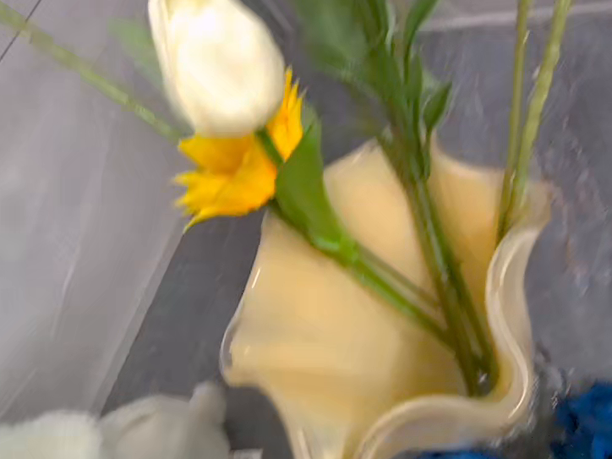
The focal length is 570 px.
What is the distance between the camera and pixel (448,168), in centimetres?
Approximately 24cm.
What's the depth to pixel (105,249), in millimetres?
Approximately 646mm.
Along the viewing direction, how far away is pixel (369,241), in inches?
Approximately 11in.
